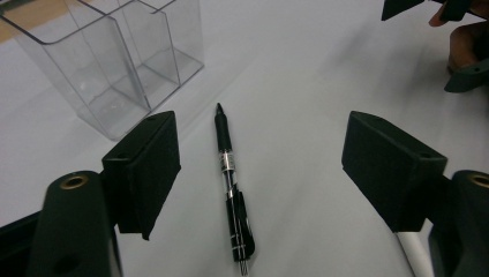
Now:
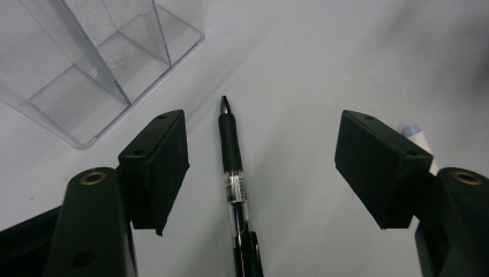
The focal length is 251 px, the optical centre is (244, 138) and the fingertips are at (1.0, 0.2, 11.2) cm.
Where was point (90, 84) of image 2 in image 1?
[123, 98]
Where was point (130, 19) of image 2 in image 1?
[153, 54]
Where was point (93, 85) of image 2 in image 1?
[125, 99]
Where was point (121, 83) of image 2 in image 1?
[146, 95]
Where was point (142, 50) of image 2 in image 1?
[159, 75]
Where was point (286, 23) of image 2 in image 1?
[265, 54]
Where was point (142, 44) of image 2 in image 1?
[160, 71]
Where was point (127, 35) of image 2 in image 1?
[149, 66]
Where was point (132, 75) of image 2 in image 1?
[152, 92]
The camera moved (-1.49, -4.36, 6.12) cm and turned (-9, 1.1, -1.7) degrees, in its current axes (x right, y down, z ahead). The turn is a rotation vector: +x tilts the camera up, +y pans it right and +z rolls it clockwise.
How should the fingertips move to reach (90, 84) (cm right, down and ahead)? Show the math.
Match in image 1: (123, 98)
Lens distortion: small
Corrected for the turn = (123, 98) rotated by (9, -1.1, 1.7) degrees = (114, 52)
Disparity in y = 52 − 84 = -32 px
Pixels from centre = 52 − 138 = -86 px
Depth = (focal length × move down − pixels from centre × move ahead) ÷ disparity = (251 × (-4.36) − (-86) × 6.12) ÷ (-32) = (-1094.36 − (-526.32)) ÷ (-32) = -568.04 ÷ (-32) = 17.8 cm
Right of the camera = (x − centre x) × depth ÷ focal length = (90 − 244) × 17.8 ÷ 251 = -10.9 cm
Down from the camera = (y − centre y) × depth ÷ focal length = (84 − 138) × 17.8 ÷ 251 = -3.8 cm
Offset = (right, down, depth) − fingertips = (-10.9, -3.8, 17.8) − (1.0, 0.2, 11.2) = (-11.9, -4.0, 6.6) cm
Between the fingers? no
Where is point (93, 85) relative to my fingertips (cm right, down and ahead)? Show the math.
Match in image 1: (125, 99)
Lens distortion: small
Corrected for the turn = (125, 99) rotated by (9, -1.1, 1.7) degrees = (116, 53)
Disparity in y = 53 − 85 = -32 px
Pixels from centre = 53 − 138 = -85 px
Depth = (focal length × move down − pixels from centre × move ahead) ÷ disparity = (251 × (-4.36) − (-85) × 6.12) ÷ (-32) = (-1094.36 − (-520.2)) ÷ (-32) = -574.16 ÷ (-32) = 17.9 cm
Right of the camera = (x − centre x) × depth ÷ focal length = (93 − 244) × 17.9 ÷ 251 = -10.8 cm
Down from the camera = (y − centre y) × depth ÷ focal length = (85 − 138) × 17.9 ÷ 251 = -3.8 cm
Offset = (right, down, depth) − fingertips = (-10.8, -3.8, 17.9) − (1.0, 0.2, 11.2) = (-11.8, -4.0, 6.7) cm
Between the fingers? no
